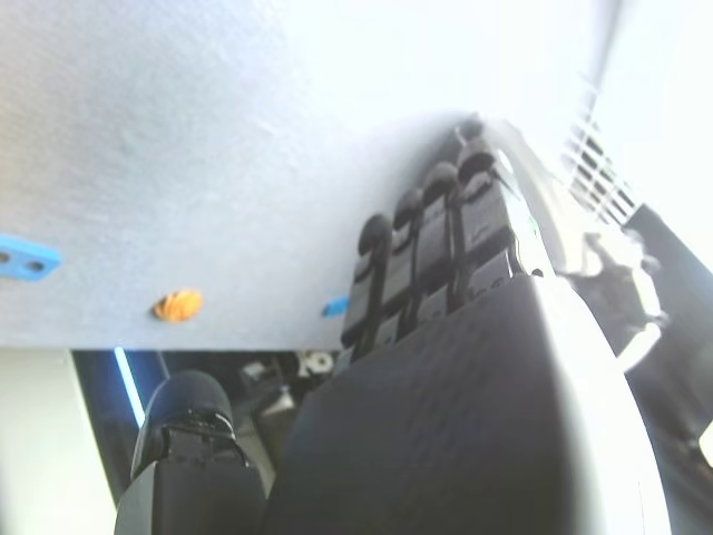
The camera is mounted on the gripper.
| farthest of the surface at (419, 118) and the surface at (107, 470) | surface at (107, 470) |
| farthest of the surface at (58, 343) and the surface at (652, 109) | surface at (652, 109) |
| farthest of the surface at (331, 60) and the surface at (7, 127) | surface at (331, 60) |
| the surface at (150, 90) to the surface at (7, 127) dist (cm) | 6.9 |
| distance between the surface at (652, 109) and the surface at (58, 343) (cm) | 67.7 |
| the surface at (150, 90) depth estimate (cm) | 19.9 |
